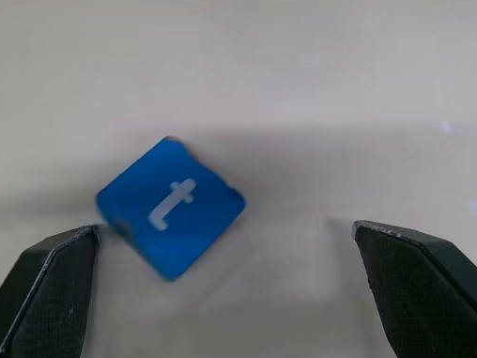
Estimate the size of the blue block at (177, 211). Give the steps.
Physical size ≈ 3.0 cm
Opposite edges: (130, 166), (210, 243)
Size in pixels = sqrt((210 - 130)^2 + (243 - 166)^2) = 111 px
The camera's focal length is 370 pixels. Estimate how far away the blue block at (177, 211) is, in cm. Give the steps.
Distance = focal length * physical size / size in pixels = 370 * 3.0 / 111 = 10.0 cm
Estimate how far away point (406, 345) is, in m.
0.08
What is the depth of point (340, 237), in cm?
11.3
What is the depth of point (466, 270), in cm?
6.7
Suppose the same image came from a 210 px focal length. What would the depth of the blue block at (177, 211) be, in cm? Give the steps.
Distance = focal length * physical size / size in pixels = 210 * 3.0 / 111 = 5.7 cm
